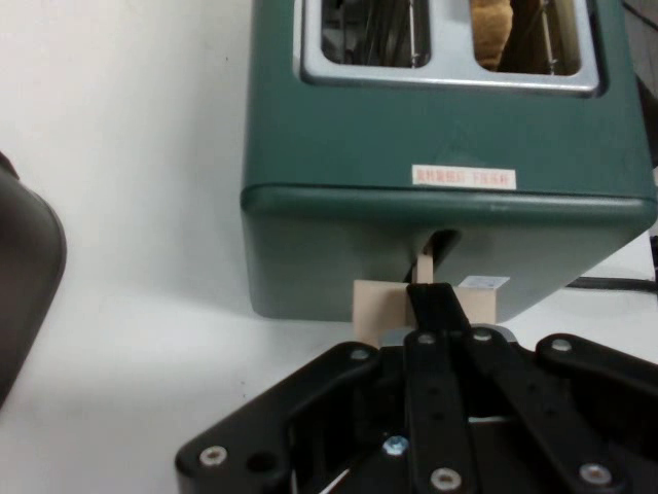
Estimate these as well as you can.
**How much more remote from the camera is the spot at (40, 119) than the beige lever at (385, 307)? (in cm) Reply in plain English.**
14 cm.

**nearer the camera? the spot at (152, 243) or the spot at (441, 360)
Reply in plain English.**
That's the spot at (441, 360).

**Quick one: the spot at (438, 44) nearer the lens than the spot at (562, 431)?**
no

